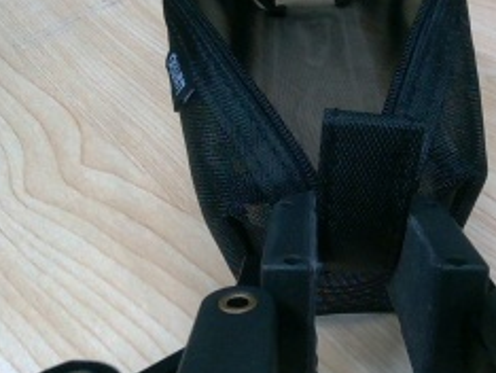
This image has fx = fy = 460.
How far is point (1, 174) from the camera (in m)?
0.199
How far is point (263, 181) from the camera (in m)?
0.100
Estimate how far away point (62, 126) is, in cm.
21.8
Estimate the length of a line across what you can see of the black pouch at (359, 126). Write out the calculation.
True size ≈ 7.0 cm
Opposite edges: (188, 142), (479, 115)
Size in the image = √((479 − 188)² + (142 − 115)²) = 292 px
